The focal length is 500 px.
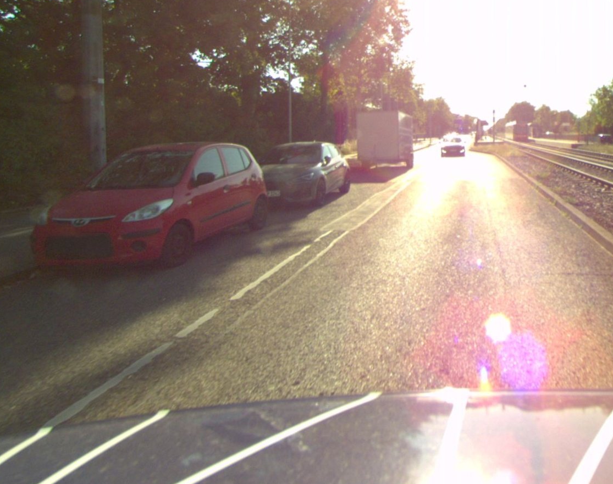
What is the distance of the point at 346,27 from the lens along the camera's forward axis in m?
28.2

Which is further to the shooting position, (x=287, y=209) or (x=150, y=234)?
(x=287, y=209)

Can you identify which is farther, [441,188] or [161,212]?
[441,188]

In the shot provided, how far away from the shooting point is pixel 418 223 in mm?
9338

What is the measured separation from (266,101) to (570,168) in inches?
663

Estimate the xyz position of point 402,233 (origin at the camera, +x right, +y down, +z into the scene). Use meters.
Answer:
(1.64, -0.10, 8.56)

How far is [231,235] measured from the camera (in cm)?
841

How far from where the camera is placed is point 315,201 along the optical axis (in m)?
11.4

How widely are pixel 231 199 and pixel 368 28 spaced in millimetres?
31888

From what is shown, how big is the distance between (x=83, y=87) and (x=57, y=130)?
1648 millimetres

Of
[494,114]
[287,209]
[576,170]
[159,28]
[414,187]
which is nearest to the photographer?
[287,209]

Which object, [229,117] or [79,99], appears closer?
[79,99]

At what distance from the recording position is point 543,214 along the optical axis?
922 centimetres

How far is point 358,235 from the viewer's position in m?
8.74

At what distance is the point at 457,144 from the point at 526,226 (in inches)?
1061

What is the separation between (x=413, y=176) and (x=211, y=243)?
497 inches

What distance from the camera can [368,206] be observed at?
1189 cm

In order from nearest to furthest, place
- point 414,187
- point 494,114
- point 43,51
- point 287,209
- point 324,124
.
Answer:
point 287,209 < point 414,187 < point 43,51 < point 324,124 < point 494,114

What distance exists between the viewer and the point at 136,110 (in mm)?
19312

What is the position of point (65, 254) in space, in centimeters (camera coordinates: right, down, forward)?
(-246, 5, 673)

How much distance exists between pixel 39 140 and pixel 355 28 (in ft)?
66.0

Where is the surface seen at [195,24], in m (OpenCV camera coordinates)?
(-3.12, -6.34, 15.40)

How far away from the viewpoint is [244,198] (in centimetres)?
874
